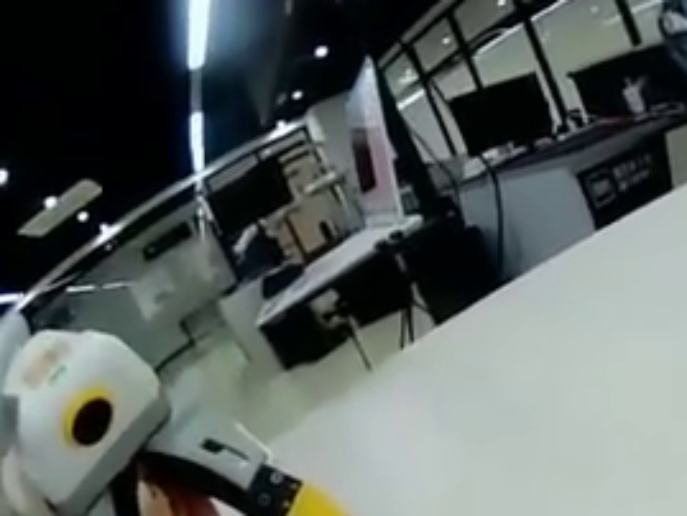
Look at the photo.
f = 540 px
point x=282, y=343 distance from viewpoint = 3.94m
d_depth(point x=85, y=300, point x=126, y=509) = 4.82m
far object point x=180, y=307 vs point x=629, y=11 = Point x=180, y=307
